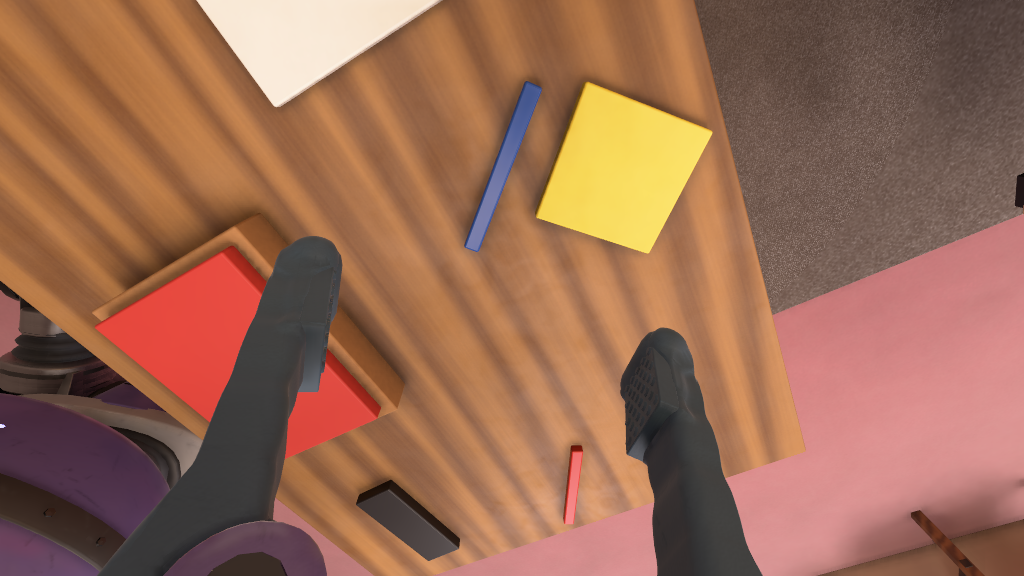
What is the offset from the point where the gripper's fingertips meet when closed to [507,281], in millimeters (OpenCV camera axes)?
(2, -16, 211)

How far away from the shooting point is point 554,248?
13.10 inches

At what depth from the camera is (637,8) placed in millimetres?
257

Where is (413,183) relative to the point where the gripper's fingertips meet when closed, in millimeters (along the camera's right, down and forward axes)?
(-70, -92, 170)

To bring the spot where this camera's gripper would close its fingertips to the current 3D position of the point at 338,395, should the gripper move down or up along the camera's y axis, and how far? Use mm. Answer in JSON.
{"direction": "down", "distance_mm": 80}

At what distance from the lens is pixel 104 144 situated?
0.29 metres

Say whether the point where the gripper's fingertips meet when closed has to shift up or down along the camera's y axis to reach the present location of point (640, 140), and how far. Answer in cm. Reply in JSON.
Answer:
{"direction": "up", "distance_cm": 11.7}

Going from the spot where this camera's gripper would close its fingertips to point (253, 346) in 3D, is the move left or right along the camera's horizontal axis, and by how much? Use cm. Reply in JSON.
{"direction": "left", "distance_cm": 4.6}

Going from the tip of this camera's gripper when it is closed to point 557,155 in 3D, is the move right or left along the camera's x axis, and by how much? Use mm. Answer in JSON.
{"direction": "right", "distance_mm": 39}

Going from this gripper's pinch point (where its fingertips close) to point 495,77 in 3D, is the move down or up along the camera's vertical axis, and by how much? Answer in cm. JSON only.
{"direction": "up", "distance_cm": 15.7}

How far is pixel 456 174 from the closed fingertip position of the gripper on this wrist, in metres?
0.20

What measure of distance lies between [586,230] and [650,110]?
0.310ft

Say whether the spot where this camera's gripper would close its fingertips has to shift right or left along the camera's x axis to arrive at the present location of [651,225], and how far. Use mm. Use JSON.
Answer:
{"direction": "right", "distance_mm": 117}

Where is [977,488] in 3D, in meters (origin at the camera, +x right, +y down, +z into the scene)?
(1.781, 0.767, 1.511)

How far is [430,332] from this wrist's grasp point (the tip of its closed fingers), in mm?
245

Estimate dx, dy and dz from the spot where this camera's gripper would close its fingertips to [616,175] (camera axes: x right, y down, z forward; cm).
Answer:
(8.4, -9.5, 15.9)

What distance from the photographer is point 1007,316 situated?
3.768ft

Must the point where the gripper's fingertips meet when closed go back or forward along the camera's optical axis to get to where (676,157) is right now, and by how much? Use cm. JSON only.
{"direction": "forward", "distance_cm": 15.4}

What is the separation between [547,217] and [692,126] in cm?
12.0

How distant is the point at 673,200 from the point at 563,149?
9.5 cm
